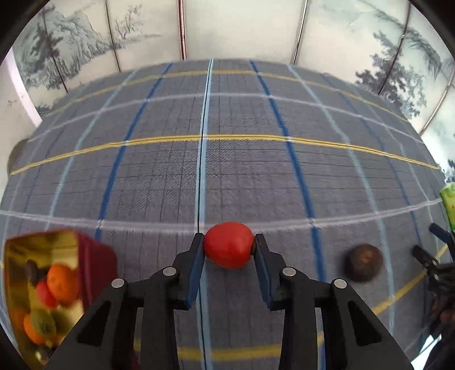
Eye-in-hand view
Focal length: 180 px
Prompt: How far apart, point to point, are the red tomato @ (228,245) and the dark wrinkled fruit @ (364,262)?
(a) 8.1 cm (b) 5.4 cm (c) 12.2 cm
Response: c

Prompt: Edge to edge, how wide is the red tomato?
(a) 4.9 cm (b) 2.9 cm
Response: b

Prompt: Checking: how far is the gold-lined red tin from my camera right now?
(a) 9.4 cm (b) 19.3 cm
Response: a

